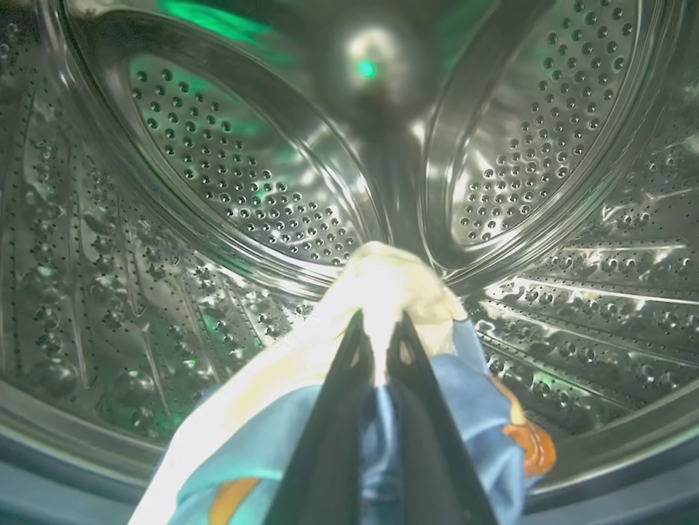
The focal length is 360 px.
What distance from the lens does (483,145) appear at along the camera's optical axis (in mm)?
322

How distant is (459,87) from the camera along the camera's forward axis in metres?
0.30

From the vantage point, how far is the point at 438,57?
0.28 meters

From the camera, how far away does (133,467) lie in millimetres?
155

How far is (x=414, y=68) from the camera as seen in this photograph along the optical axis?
0.29m

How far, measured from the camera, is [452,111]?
0.31 meters

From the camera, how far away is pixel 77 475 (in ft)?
0.46

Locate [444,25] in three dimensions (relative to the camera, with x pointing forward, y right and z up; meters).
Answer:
(0.268, 0.072, 0.179)

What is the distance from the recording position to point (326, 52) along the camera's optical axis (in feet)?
0.94

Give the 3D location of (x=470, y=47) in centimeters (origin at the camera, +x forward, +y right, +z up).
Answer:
(27.8, 9.6, 17.0)
